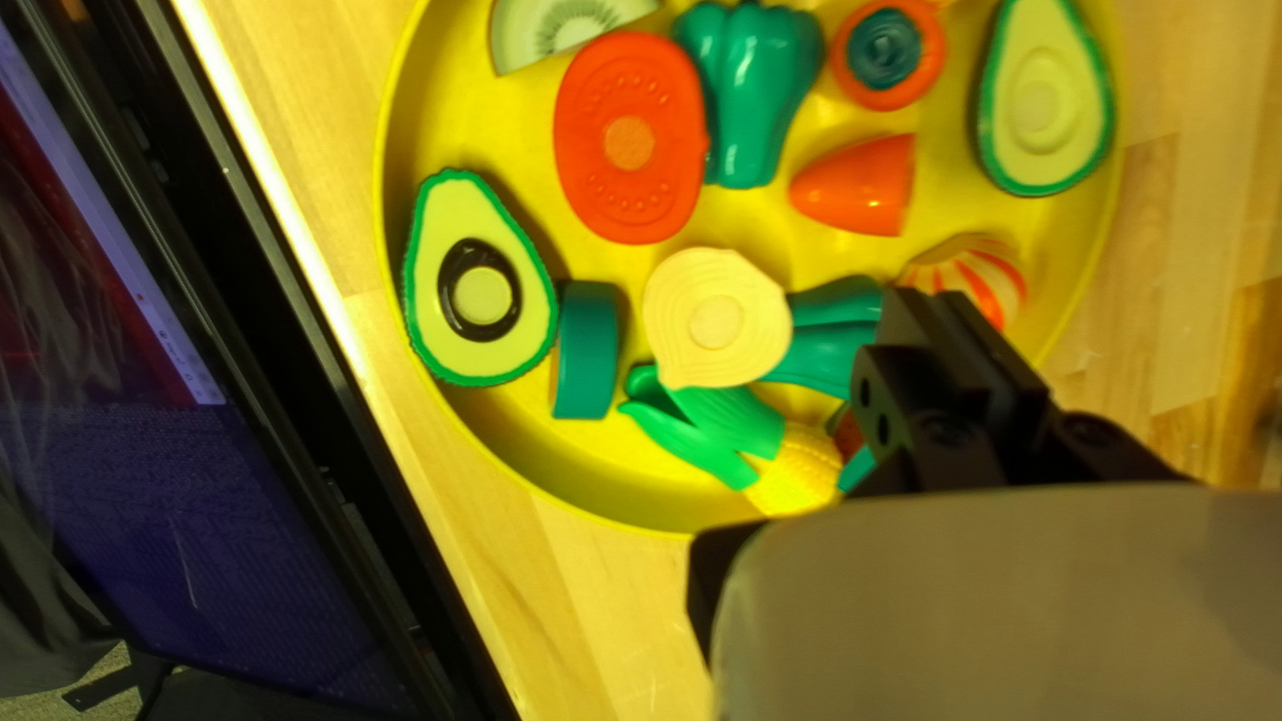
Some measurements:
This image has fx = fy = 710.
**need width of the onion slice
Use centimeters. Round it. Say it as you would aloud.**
Five centimetres.

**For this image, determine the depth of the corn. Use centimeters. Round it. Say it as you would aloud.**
Ten centimetres.

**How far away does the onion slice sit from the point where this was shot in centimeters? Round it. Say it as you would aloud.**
Twenty-four centimetres.

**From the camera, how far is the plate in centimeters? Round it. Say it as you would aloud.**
Twenty-seven centimetres.

